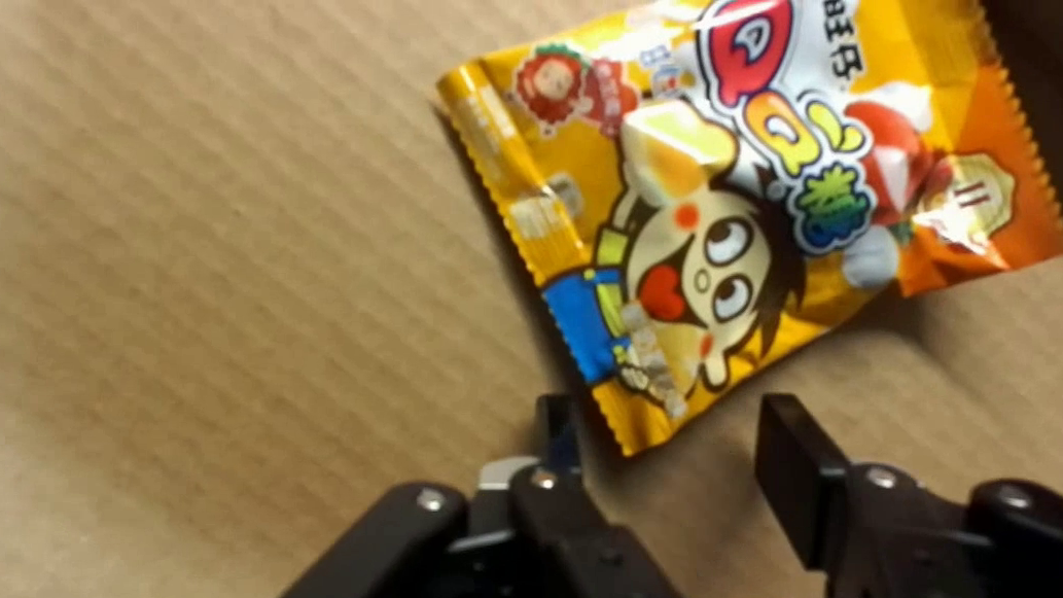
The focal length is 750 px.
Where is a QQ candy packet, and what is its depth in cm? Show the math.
Position in the image: (747, 186)
Edge pixels: (527, 271), (994, 48)
Span in pixels = sqrt((994 - 527)^2 + (271 - 48)^2) = 518 px
Real span: about 11.0 cm
Depth = focal length * real span / span in pixels = 750 * 11.0 / 518 = 15.9 cm
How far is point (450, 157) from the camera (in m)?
0.169
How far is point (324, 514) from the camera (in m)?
0.169
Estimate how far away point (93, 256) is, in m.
0.160
